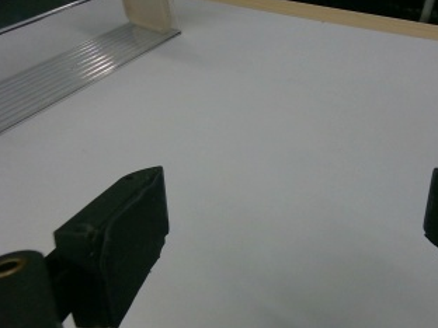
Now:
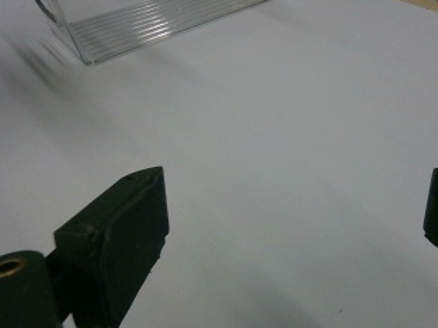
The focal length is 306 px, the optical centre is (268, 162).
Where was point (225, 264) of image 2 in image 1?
out of view
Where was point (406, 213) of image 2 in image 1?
[293, 252]
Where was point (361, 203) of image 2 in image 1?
[248, 251]
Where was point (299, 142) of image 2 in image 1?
[188, 194]
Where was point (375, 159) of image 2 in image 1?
[264, 197]
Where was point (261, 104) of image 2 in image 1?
[152, 158]
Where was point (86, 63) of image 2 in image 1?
out of view
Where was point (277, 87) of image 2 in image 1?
[169, 136]
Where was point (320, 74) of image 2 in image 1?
[214, 113]
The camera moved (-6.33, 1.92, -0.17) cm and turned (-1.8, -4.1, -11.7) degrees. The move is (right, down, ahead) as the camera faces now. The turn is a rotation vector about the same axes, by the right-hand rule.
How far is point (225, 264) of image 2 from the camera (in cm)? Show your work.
Match in image 1: out of view, so can't triangulate
Depth by eye ≈ 15.4 cm
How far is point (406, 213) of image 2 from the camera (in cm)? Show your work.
Match in image 1: (293, 252)
Lens distortion: small
Without the rotation = (293, 252) rotated by (1.8, 4.1, 11.7) degrees = (297, 248)
Disparity in x = 297 - 406 = -109 px
Pixels from centre = 297 - 268 = 29 px
Depth = (focal length × move right - pixels from centre × move ahead) / disparity = (306 × (-6.33) - 29 × (-0.17)) / (-109) = (-1936.98 - (-4.93)) / (-109) = -1932.05 / (-109) = 17.7 cm
